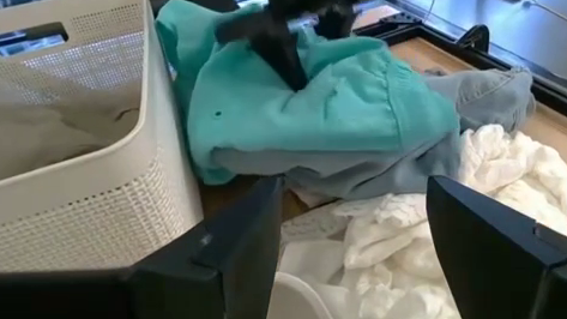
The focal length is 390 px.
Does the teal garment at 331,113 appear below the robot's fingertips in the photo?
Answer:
no
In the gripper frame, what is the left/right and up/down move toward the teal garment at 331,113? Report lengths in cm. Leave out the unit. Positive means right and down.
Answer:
[-0.7, 4.8]
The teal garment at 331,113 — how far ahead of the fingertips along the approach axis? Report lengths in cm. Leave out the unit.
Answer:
20.4
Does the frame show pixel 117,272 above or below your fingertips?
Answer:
below
